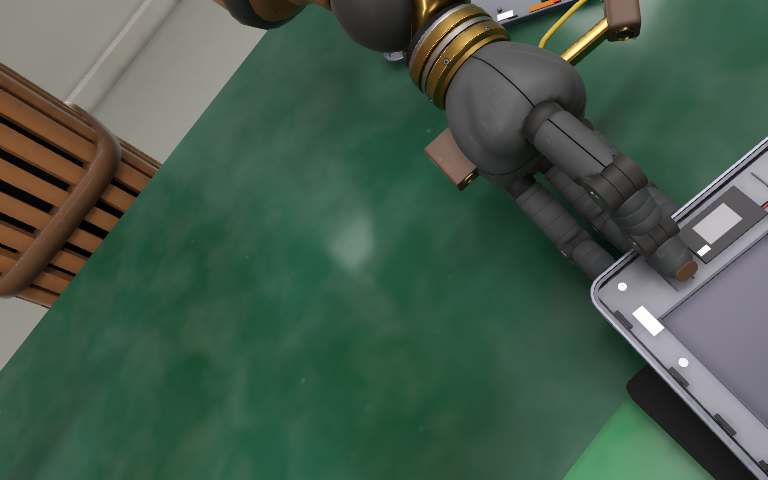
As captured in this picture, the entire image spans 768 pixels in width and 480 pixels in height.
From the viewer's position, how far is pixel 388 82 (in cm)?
53.6

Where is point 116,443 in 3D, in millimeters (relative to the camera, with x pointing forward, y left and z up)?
(519, 231, -176)

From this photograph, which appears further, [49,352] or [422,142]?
[49,352]

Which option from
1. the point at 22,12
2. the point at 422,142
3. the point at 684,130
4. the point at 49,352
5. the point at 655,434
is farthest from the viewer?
the point at 22,12

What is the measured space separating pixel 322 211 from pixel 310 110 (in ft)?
0.38

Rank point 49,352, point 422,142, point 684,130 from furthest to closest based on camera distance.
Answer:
point 49,352, point 422,142, point 684,130

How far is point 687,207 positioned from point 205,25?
7.005 ft

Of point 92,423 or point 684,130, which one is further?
point 92,423

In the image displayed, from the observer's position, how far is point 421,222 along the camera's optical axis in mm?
461

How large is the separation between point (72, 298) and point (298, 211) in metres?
0.28

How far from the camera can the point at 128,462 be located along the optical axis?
19.84 inches

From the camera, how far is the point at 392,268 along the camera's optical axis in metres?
0.46

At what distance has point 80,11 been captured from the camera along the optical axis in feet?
6.87

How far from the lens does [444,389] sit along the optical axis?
40.0 centimetres

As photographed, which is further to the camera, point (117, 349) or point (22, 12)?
point (22, 12)

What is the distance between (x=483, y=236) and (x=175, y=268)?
1.002ft

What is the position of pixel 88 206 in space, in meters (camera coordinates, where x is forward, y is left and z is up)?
(0.772, 0.381, 0.043)

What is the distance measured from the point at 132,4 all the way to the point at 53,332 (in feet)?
6.34

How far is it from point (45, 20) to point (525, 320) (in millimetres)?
2210

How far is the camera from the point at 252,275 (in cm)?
52.1

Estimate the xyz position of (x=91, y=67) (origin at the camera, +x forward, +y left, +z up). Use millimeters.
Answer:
(2205, 1076, 635)

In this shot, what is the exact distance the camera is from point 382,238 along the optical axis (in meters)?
0.47

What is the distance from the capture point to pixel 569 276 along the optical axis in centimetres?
39.1
